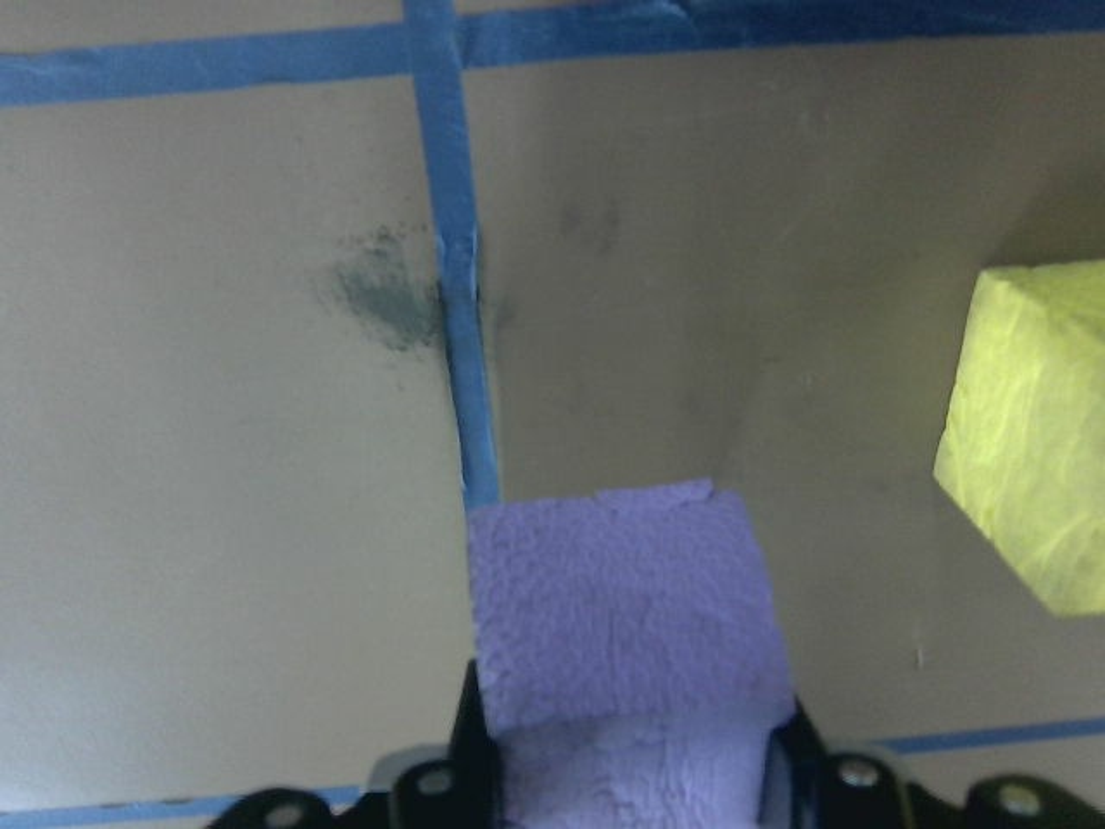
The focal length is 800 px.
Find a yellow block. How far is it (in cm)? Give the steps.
Pixel: (1022, 444)
Endpoints: (1019, 268), (1019, 574)
Size in pixels = 574 - 268 = 306 px
True size ≈ 7.4 cm
Distance = focal length · true size / size in pixels = 800 · 7.4 / 306 = 19.3 cm
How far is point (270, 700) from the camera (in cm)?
25.8
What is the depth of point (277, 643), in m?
0.246
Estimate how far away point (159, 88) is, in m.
0.167
